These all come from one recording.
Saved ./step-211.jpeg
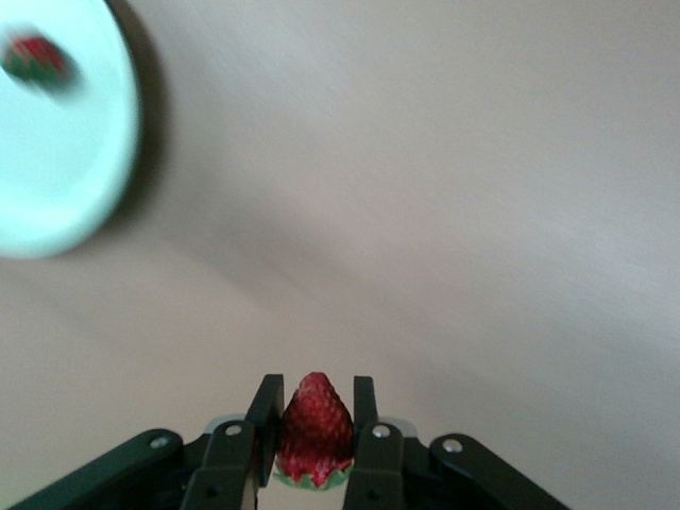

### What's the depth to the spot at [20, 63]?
237 mm.

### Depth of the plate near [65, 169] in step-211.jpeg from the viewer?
272 mm.

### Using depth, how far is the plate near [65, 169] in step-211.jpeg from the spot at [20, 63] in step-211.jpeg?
64 mm.

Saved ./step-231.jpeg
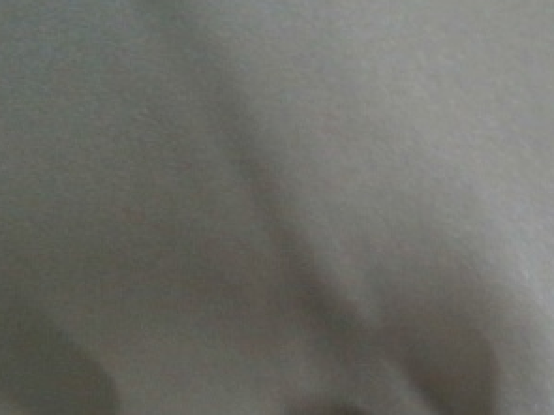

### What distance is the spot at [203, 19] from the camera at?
157 mm.

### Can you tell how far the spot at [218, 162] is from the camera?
160 mm.

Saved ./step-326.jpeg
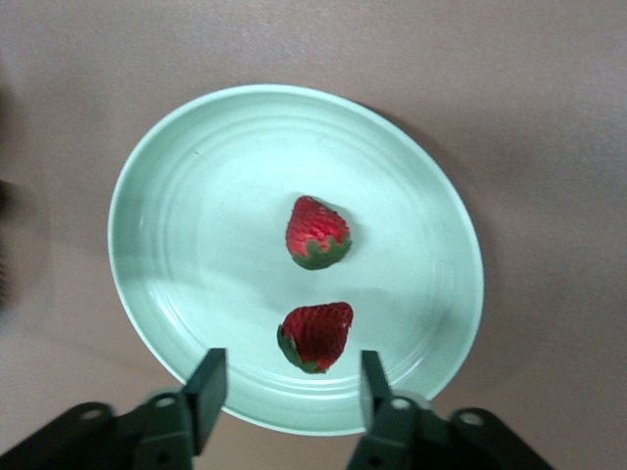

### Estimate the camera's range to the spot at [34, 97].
218 mm.

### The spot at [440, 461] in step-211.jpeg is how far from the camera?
105 mm.

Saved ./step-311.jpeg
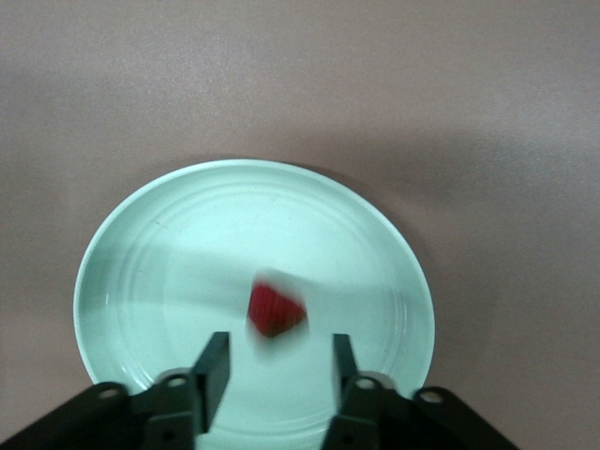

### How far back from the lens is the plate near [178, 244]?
208 mm.

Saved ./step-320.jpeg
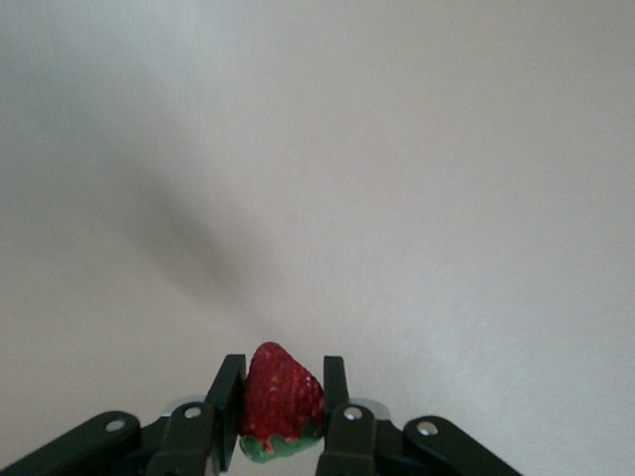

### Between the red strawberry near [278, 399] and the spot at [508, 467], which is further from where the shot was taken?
The red strawberry near [278, 399].

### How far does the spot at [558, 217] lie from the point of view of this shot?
266 mm.

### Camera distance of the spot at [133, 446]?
107 mm.

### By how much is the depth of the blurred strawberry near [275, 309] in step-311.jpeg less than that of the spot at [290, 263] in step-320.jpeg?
49 mm.

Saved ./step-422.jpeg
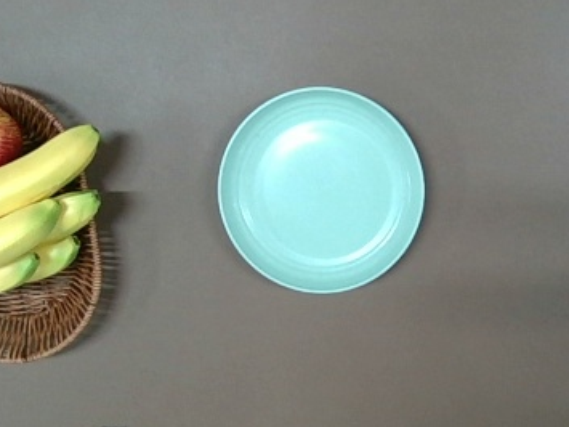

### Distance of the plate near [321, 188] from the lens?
619 mm.

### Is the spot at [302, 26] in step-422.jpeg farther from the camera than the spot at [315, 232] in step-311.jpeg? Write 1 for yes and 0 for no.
1

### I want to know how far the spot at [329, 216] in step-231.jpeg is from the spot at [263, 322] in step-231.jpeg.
28 mm.

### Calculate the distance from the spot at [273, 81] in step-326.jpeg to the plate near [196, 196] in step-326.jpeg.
75 mm.

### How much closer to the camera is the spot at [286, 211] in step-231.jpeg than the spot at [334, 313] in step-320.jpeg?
96 mm.

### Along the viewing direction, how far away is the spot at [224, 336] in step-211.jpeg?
288 mm.

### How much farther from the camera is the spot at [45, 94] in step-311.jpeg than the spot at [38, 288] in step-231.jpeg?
27 mm.

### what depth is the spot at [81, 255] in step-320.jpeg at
237 mm.

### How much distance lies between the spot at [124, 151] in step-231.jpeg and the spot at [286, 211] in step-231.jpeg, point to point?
36 mm.

